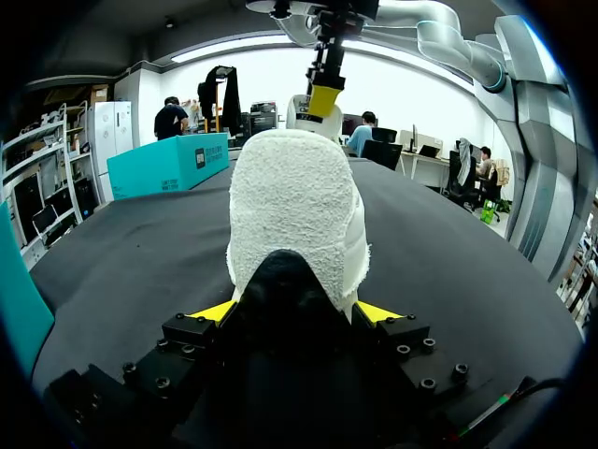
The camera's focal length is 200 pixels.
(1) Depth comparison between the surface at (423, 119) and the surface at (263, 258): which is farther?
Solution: surface at (423, 119)
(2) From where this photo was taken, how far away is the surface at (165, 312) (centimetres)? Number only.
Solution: 11.9
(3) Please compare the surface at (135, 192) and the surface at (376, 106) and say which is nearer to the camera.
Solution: surface at (135, 192)
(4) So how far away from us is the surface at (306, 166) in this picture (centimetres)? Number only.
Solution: 7.3
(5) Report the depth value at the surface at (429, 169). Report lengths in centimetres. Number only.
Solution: 298.9
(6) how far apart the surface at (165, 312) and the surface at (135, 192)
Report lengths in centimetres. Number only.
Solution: 47.7
